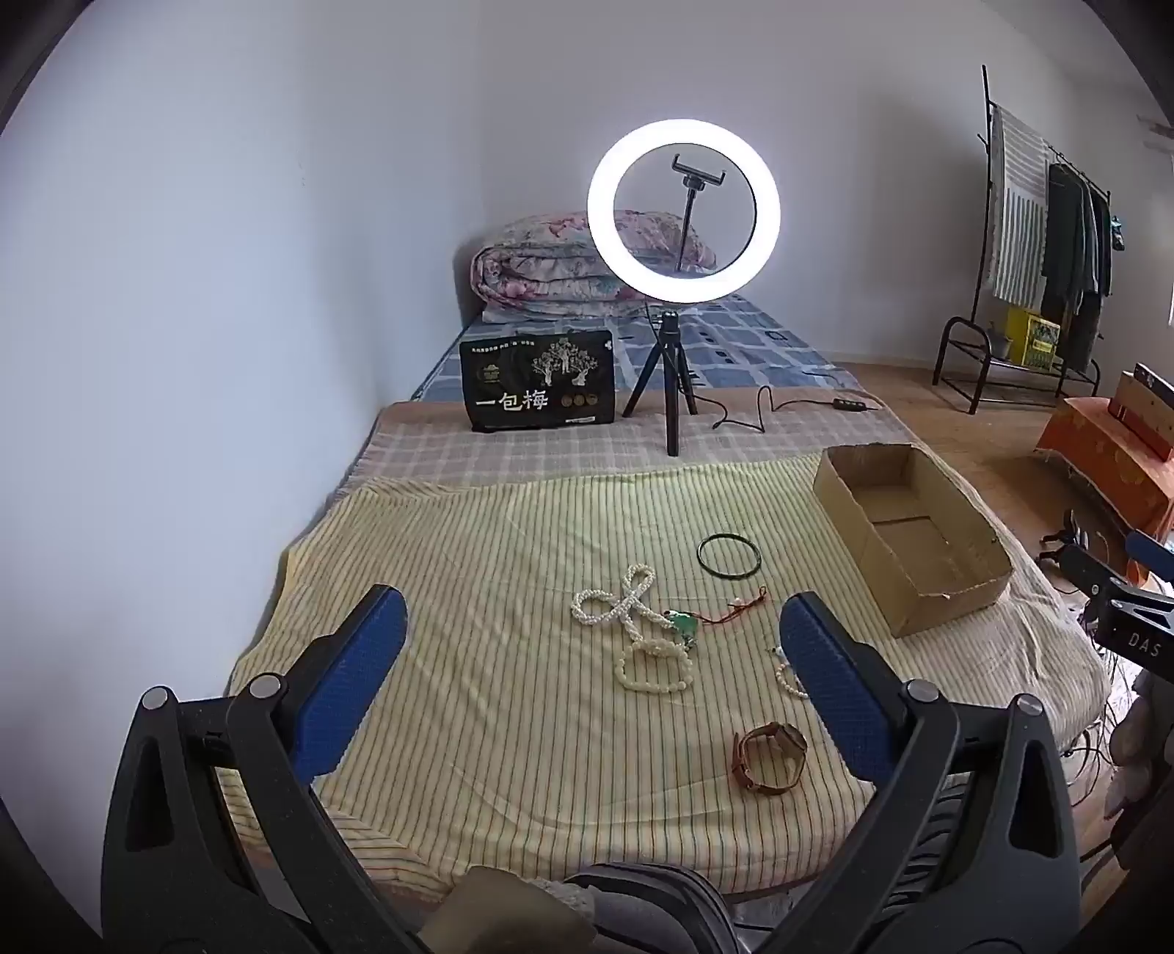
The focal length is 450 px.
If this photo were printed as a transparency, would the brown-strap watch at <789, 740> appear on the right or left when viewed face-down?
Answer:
left
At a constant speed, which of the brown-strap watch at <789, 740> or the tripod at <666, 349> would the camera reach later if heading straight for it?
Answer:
the tripod
